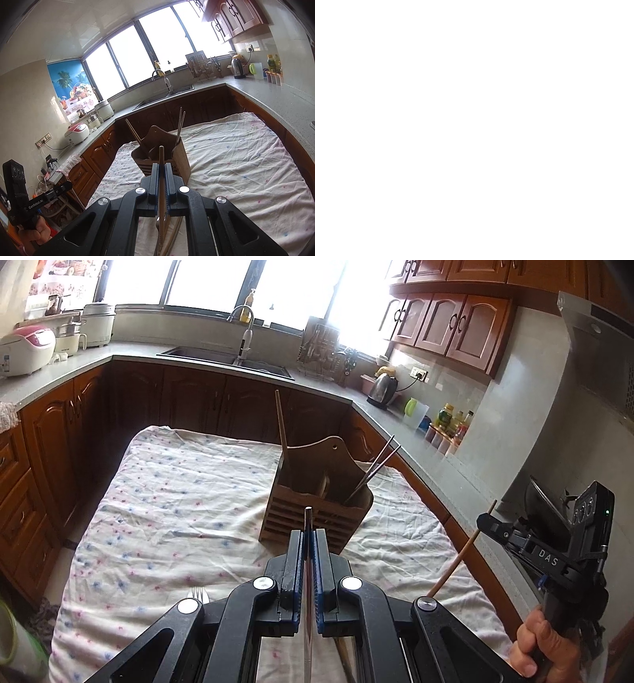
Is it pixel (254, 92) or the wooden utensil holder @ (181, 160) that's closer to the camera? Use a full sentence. Of the wooden utensil holder @ (181, 160) and pixel (254, 92), the one nearer the lens is the wooden utensil holder @ (181, 160).
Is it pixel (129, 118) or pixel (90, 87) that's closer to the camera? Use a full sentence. Of pixel (90, 87) and pixel (129, 118), the one nearer the lens is pixel (129, 118).
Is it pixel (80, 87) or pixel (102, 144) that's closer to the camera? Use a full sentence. Of pixel (102, 144) and pixel (80, 87), the one nearer the lens is pixel (102, 144).
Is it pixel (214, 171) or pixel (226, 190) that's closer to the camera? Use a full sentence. Of pixel (226, 190) and pixel (214, 171), the one nearer the lens is pixel (226, 190).
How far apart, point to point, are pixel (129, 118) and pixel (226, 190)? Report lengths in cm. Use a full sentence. As the crow flies, pixel (129, 118) to pixel (226, 190) is 140.4 centimeters.
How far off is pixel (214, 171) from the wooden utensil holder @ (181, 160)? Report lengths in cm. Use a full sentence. A string stretched from the wooden utensil holder @ (181, 160) to pixel (214, 171) would measure 12.4 centimeters.
